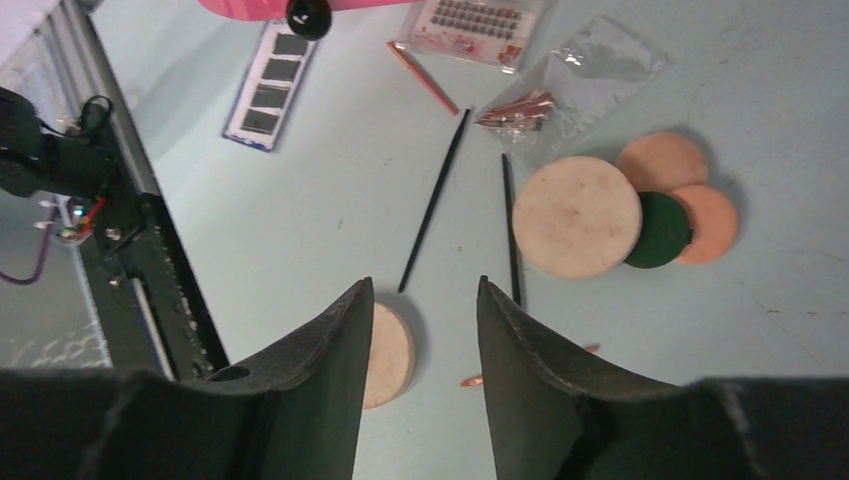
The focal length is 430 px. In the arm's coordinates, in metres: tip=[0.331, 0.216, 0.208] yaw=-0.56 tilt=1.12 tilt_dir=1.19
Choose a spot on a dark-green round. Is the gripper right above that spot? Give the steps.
Dark-green round: at (661, 230)
Going straight down, the gripper lands at: (512, 308)
Error right in the image ~ 0.103 m
Error up in the image ~ 0.050 m
Image right, in the arm's axes = (cos(yaw), sin(yaw)) = (cos(-0.56), sin(-0.56)) = (0.847, -0.531)
Image up, in the arm's axes = (-sin(yaw), cos(yaw)) = (0.531, 0.847)
Move = error right * image right + error up * image up = 0.103 * (0.847, -0.531) + 0.050 * (0.531, 0.847) = (0.114, -0.012) m
Target = tip + move = (0.331, 0.216) + (0.114, -0.012) = (0.445, 0.204) m
Distance to move = sqrt(0.114**2 + (-0.012)**2) = 0.115 m
Lined up (within 0.02 m)? 0.115 >= 0.02, so no
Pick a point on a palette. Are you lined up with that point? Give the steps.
Palette: at (270, 85)
Going straight down, the gripper lands at: (512, 308)
Error right in the image ~ -0.240 m
Error up in the image ~ 0.232 m
Image right, in the arm's axes = (cos(yaw), sin(yaw)) = (cos(-0.56), sin(-0.56)) = (0.847, -0.531)
Image up, in the arm's axes = (-sin(yaw), cos(yaw)) = (0.531, 0.847)
Move = error right * image right + error up * image up = -0.240 * (0.847, -0.531) + 0.232 * (0.531, 0.847) = (-0.080, 0.324) m
Target = tip + move = (0.331, 0.216) + (-0.080, 0.324) = (0.251, 0.540) m
Distance to move = sqrt((-0.080)**2 + 0.324**2) = 0.334 m
Lined up (within 0.02 m)? 0.334 >= 0.02, so no
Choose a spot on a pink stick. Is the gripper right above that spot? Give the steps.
Pink stick: at (422, 77)
Going straight down, the gripper lands at: (512, 308)
Error right in the image ~ -0.071 m
Error up in the image ~ 0.205 m
Image right, in the arm's axes = (cos(yaw), sin(yaw)) = (cos(-0.56), sin(-0.56)) = (0.847, -0.531)
Image up, in the arm's axes = (-sin(yaw), cos(yaw)) = (0.531, 0.847)
Move = error right * image right + error up * image up = -0.071 * (0.847, -0.531) + 0.205 * (0.531, 0.847) = (0.049, 0.211) m
Target = tip + move = (0.331, 0.216) + (0.049, 0.211) = (0.380, 0.427) m
Distance to move = sqrt(0.049**2 + 0.211**2) = 0.217 m
Lined up (within 0.02 m)? 0.217 >= 0.02, so no
